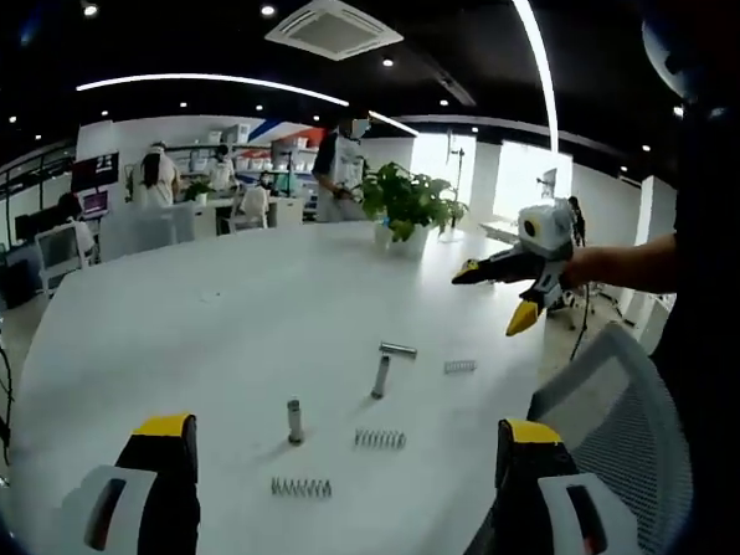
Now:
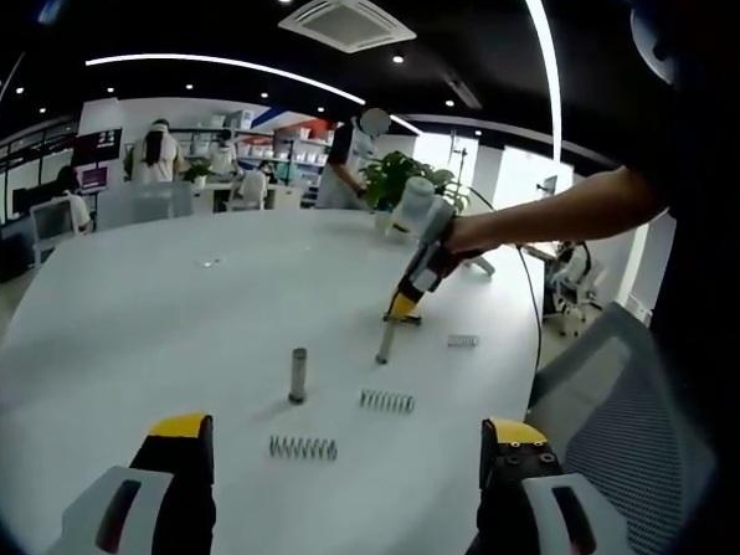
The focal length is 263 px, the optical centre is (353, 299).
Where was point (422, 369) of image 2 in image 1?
[417, 401]
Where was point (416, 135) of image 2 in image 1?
[413, 137]
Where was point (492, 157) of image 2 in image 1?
[490, 152]
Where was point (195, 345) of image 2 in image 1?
[199, 389]
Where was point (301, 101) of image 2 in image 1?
[295, 111]
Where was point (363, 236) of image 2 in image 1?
[362, 253]
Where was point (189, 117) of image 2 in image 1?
[186, 134]
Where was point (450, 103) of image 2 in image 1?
[444, 102]
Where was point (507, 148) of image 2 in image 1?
[504, 142]
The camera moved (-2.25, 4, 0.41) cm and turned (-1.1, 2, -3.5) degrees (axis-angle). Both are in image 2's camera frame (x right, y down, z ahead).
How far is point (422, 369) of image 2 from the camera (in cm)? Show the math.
Match in image 1: (417, 401)
Lens distortion: too large to triangulate
Depth by eye ≈ 29.9 cm
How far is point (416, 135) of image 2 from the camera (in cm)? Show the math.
Match in image 1: (413, 137)
Lens distortion: too large to triangulate
Depth by eye ≈ 516.0 cm
